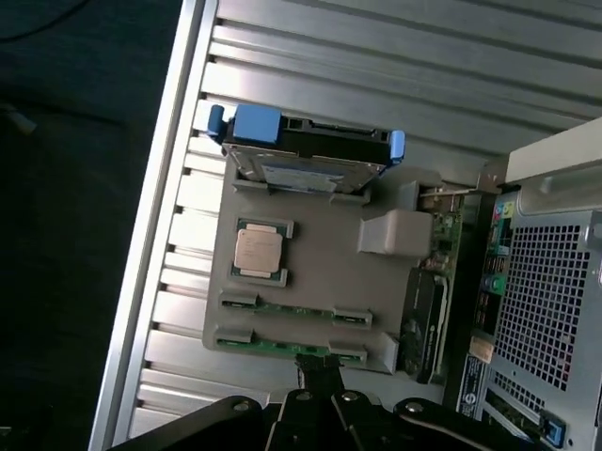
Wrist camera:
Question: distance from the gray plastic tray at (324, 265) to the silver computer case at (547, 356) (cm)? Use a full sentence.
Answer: Measured point to point, the gray plastic tray at (324, 265) and the silver computer case at (547, 356) are 19.4 centimeters apart.

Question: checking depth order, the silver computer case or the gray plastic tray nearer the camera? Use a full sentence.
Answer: For the silver computer case versus the gray plastic tray, closer to the camera is the silver computer case.

